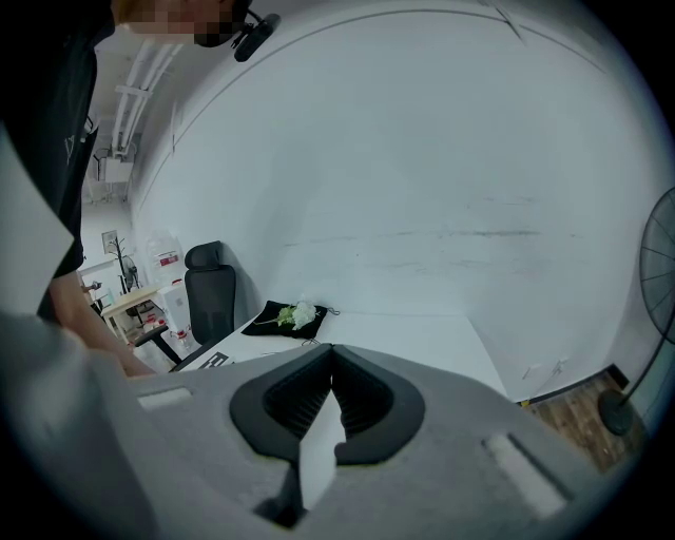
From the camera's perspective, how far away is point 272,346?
50.8cm

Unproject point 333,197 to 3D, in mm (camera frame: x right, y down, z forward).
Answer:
(0, -259, 561)

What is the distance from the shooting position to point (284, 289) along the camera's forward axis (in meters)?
0.759

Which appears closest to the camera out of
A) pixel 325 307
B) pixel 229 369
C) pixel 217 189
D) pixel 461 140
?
pixel 229 369

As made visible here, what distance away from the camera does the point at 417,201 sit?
46.7 cm

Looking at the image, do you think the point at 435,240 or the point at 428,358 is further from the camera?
the point at 435,240

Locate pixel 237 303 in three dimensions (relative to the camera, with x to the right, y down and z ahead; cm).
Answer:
(-63.0, 23.2, 94.6)

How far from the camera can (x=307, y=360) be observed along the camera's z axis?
0.274ft

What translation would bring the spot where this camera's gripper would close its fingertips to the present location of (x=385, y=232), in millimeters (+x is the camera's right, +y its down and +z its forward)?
(185, -175, 424)

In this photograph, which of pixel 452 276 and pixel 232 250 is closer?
pixel 452 276

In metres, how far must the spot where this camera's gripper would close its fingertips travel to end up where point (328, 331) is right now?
0.491

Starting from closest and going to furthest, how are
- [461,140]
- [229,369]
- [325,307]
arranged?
[229,369] < [461,140] < [325,307]

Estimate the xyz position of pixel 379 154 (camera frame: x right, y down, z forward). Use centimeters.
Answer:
(15.3, -38.5, 46.5)

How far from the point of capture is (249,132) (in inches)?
23.83

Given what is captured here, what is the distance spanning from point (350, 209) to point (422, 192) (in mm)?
250

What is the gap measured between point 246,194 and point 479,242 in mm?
1002

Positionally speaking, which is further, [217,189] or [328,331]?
[217,189]

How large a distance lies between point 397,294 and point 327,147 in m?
0.614

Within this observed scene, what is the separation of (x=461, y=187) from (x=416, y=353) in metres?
0.536

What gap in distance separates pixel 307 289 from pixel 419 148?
2.284 ft

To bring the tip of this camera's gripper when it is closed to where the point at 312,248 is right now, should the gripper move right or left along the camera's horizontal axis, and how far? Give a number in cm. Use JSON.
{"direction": "left", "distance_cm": 8.0}

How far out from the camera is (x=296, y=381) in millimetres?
70

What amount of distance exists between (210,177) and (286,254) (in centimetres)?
75.9

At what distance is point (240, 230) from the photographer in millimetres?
770

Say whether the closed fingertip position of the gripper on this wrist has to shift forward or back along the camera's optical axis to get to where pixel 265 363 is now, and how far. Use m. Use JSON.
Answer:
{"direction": "back", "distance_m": 0.031}

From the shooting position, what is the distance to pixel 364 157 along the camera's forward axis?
48.4cm

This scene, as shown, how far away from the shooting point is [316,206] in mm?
592
